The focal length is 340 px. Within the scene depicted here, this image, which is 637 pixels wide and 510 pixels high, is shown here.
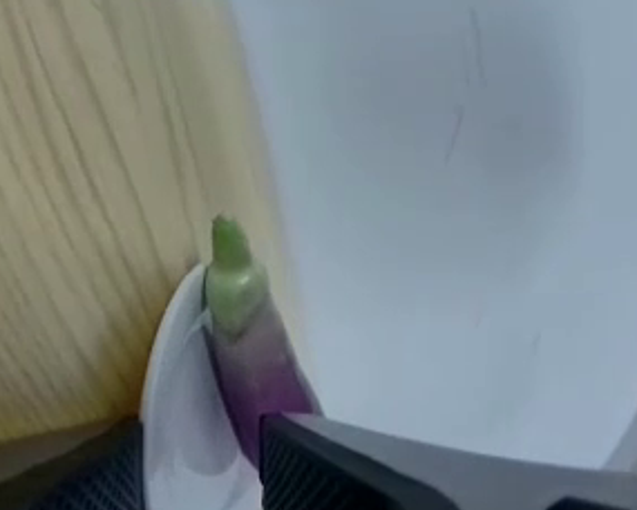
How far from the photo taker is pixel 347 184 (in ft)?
1.27

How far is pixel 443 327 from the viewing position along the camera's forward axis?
1.542ft

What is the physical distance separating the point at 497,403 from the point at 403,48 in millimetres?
524

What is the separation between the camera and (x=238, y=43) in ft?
1.00

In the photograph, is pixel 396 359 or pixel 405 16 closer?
pixel 405 16

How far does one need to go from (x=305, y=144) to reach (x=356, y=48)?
0.11 meters

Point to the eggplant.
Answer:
(255, 370)

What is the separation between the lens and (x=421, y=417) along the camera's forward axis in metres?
0.56

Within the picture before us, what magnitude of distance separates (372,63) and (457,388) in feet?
1.52

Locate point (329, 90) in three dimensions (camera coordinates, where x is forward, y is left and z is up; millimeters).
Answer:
(341, -18, 170)

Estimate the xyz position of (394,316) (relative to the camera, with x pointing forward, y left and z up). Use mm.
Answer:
(466, -103, -81)

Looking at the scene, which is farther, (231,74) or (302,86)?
(302,86)

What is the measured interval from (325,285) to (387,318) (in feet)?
0.32

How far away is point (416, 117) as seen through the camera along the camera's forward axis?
1.154 feet

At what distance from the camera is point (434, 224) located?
0.41m

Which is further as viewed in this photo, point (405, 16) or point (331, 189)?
point (331, 189)

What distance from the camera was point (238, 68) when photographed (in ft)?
0.96

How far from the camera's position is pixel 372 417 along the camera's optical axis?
22.28 inches
